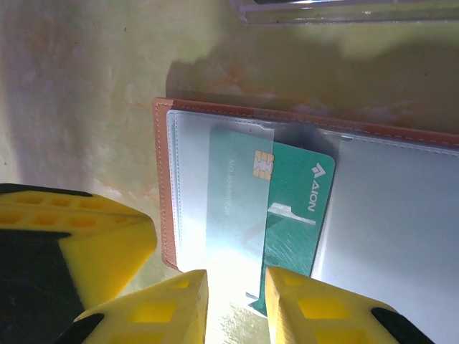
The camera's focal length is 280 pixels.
[request] which way does the card holder at (161, 178) need to move to get to the teal card at (295, 215)? left or right?
[reply] right
[request] What depth direction, closer to the camera or farther from it, takes the teal card at (295, 215) to the card holder at (161, 178)?
[reply] farther
